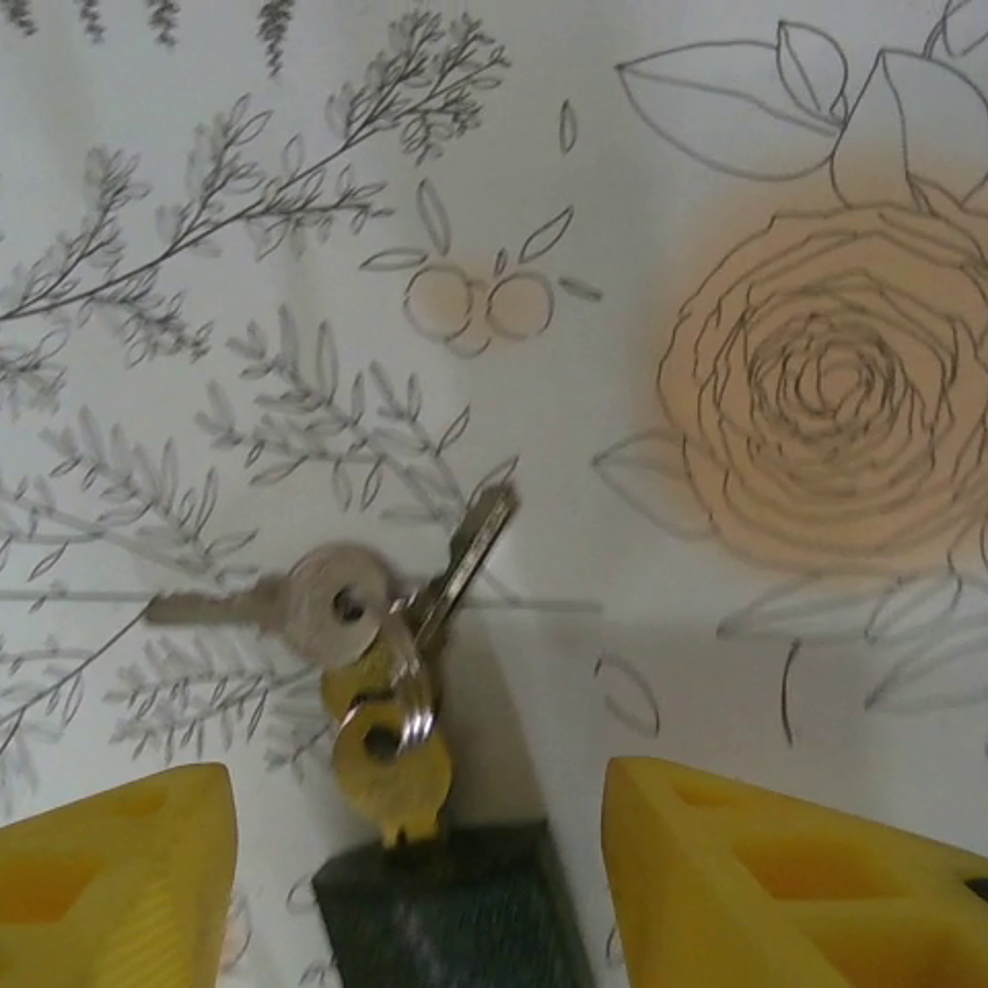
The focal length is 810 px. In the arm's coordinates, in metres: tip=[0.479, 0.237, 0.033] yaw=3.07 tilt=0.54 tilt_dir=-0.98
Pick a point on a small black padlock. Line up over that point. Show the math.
Small black padlock: pixel (470, 906)
Going straight down, the gripper lands at: (445, 769)
Gap right in the image ≈ 0.005 m
Gap up in the image ≈ -0.015 m
Image right, in the arm's axes = (cos(yaw), sin(yaw)) = (cos(3.07), sin(3.07)) = (-0.997, 0.072)
Image up, in the arm's axes = (-sin(yaw), cos(yaw)) = (-0.072, -0.997)
Move = gap right * image right + gap up * image up = 0.005 * (-0.997, 0.072) + (-0.015) * (-0.072, -0.997) = (-0.004, 0.015) m
Goal = tip + move = (0.479, 0.237) + (-0.004, 0.015) = (0.475, 0.252) m
Length of the move = sqrt((-0.004)^2 + 0.015^2) = 0.016 m
Lined up already (within 0.02 m)? 0.016 < 0.02, so yes
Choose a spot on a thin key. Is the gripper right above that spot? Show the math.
Thin key: pixel (492, 509)
Going straight down, the gripper lands at: (445, 769)
Gap right in the image ≈ 0.006 m
Gap up in the image ≈ 0.033 m
Image right, in the arm's axes = (cos(yaw), sin(yaw)) = (cos(3.07), sin(3.07)) = (-0.997, 0.072)
Image up, in the arm's axes = (-sin(yaw), cos(yaw)) = (-0.072, -0.997)
Move = gap right * image right + gap up * image up = 0.006 * (-0.997, 0.072) + 0.033 * (-0.072, -0.997) = (-0.008, -0.032) m
Goal = tip + move = (0.479, 0.237) + (-0.008, -0.032) = (0.471, 0.205) m
Length of the move = sqrt((-0.008)^2 + (-0.032)^2) = 0.033 m
Lined up (within 0.02 m)? 0.033 >= 0.02, so no
